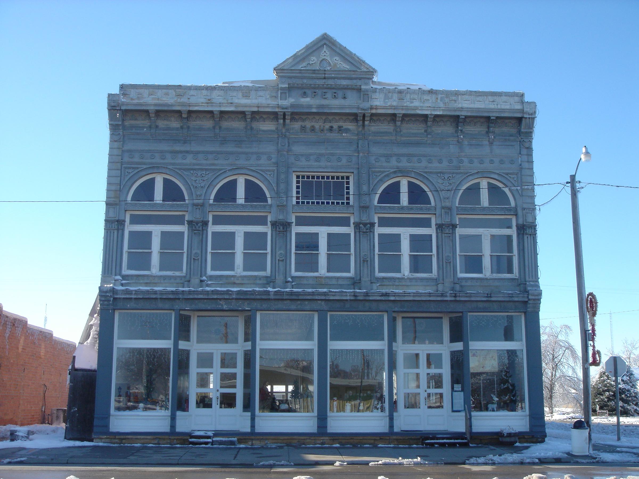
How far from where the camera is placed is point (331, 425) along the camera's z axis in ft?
63.1

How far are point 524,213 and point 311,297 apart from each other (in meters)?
7.33

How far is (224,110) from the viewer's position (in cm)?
2030

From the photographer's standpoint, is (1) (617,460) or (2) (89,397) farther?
(2) (89,397)

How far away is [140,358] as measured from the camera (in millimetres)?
19406

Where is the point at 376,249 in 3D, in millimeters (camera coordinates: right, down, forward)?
(1777, 320, 20203)

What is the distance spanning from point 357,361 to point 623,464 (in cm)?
761

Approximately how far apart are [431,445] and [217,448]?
20.1 feet

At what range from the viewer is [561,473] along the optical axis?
13.9m

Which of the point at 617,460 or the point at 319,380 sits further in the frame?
the point at 319,380

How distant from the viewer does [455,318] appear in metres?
20.3

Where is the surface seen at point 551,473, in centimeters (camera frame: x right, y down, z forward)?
(504, 508, 1405)

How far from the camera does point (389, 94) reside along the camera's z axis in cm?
2078

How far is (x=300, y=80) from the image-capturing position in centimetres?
2070

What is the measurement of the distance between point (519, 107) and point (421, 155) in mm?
3530

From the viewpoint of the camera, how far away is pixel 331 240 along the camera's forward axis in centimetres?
2025

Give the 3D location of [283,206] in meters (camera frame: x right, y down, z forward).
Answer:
(-1.13, -1.02, 20.08)

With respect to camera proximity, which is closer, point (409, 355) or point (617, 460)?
point (617, 460)

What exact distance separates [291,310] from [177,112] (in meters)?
7.21

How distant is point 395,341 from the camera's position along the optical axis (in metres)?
20.3

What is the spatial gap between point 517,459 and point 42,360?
749 inches
